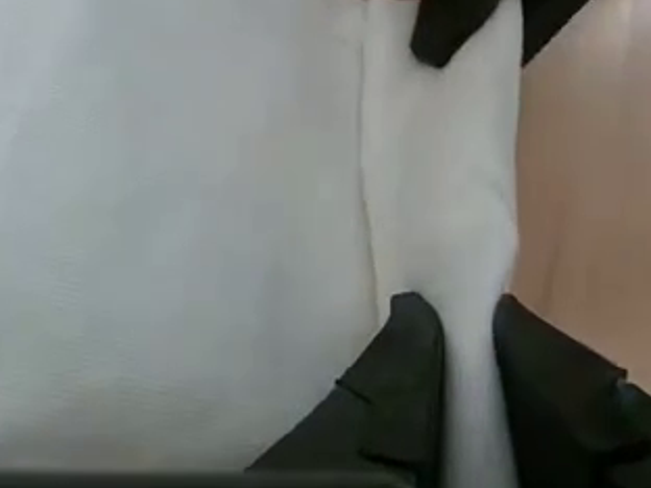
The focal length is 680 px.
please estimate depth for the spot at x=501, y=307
9.5 centimeters, roughly.

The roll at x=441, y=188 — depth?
That's 11.3 centimeters.

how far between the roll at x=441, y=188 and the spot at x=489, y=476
approx 4.8 centimeters

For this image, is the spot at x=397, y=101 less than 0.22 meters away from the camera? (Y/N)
Y

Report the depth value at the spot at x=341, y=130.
Depth: 11.8 centimeters.

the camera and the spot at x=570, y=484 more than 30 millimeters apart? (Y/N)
Y

